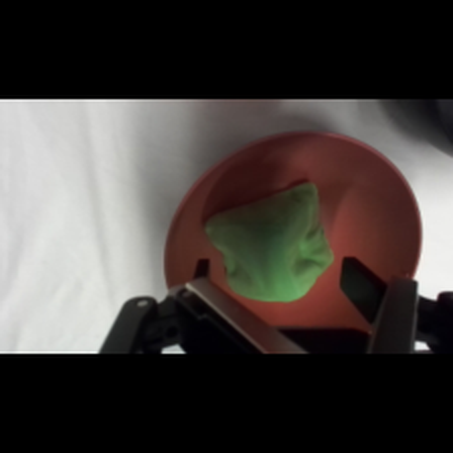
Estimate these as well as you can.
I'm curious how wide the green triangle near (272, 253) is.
89 millimetres
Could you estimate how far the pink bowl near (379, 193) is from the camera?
170 millimetres
